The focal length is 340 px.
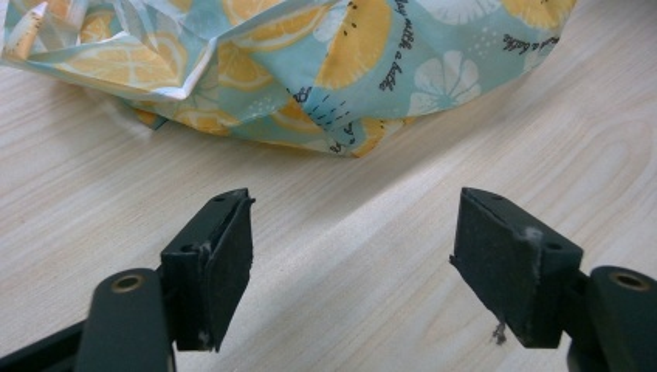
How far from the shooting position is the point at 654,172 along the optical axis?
0.539ft

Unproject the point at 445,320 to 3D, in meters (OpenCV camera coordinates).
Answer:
(0.045, 0.051, 0.127)

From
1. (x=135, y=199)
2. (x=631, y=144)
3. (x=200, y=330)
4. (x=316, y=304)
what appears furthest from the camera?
(x=631, y=144)

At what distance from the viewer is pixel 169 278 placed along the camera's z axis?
0.065 metres

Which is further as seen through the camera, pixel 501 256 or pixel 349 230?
pixel 349 230

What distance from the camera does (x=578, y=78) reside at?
0.198 metres

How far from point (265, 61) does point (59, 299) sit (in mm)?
118

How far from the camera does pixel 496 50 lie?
142 mm

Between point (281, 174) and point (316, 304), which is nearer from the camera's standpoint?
point (316, 304)

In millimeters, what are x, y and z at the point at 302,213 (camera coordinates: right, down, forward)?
(-10, 12, 148)

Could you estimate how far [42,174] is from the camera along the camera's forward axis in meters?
0.153

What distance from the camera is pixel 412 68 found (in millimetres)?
130

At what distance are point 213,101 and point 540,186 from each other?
6.05 inches

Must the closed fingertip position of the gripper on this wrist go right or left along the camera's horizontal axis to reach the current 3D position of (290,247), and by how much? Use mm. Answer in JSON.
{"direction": "left", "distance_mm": 26}

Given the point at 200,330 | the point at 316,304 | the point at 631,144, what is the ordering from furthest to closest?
the point at 631,144 > the point at 316,304 > the point at 200,330

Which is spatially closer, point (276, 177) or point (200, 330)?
point (200, 330)

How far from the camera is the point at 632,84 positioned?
0.196 meters

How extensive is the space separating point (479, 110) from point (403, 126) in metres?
0.045

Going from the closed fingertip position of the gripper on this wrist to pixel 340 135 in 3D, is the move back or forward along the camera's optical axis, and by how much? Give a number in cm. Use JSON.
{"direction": "forward", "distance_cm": 2.1}

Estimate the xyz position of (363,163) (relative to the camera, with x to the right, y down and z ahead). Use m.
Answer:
(0.018, -0.011, 0.162)

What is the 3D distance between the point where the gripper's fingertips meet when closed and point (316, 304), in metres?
0.044

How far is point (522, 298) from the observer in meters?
0.071

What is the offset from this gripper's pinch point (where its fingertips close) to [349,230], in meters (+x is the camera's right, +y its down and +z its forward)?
(-0.001, 0.013, 0.032)

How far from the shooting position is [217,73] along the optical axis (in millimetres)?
131

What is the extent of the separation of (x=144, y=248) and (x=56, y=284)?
0.109 feet

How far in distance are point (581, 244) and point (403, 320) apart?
0.285ft

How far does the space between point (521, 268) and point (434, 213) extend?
0.259 ft
